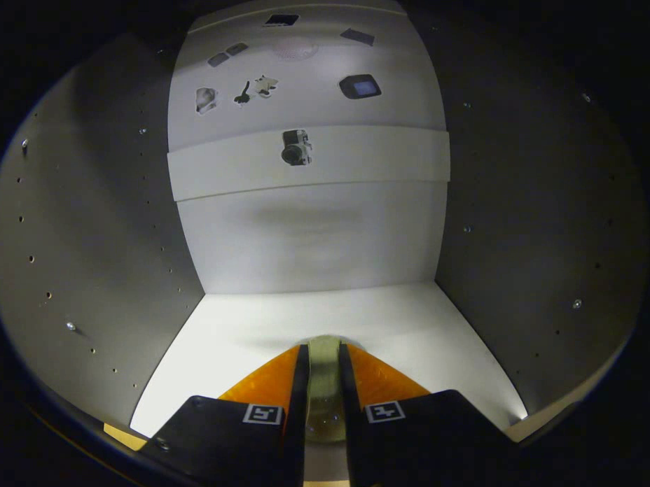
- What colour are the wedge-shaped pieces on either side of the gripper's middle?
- Orange
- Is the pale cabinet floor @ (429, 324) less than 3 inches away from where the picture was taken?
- no
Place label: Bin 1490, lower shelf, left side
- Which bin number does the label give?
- Bin 1490
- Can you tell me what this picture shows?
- A wide-angle view looks past a gripper into a box-like space with dark side walls, a pale floor and a pale back panel bearing several cut-out pictures, including one of a camera.
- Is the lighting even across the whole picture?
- No, the middle is brightly lit while the edges and corners fall into darkness.
